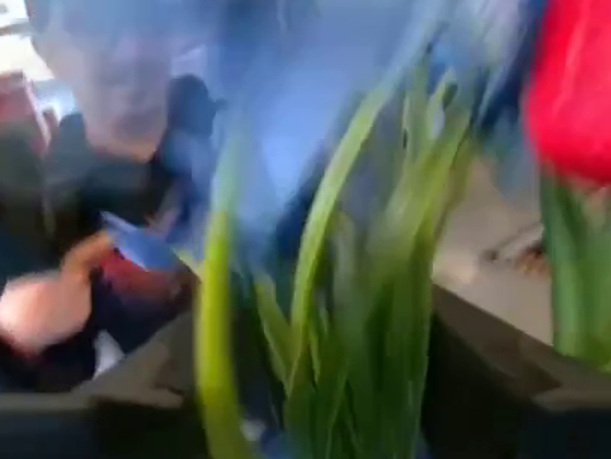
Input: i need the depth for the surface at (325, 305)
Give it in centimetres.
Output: 7.8 centimetres
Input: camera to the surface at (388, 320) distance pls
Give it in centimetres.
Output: 8.1 centimetres
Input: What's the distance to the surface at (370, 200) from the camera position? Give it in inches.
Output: 3.0 inches
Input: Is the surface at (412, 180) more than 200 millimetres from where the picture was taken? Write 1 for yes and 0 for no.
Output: 0
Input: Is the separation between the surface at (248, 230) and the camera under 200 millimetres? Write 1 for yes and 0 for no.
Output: 1
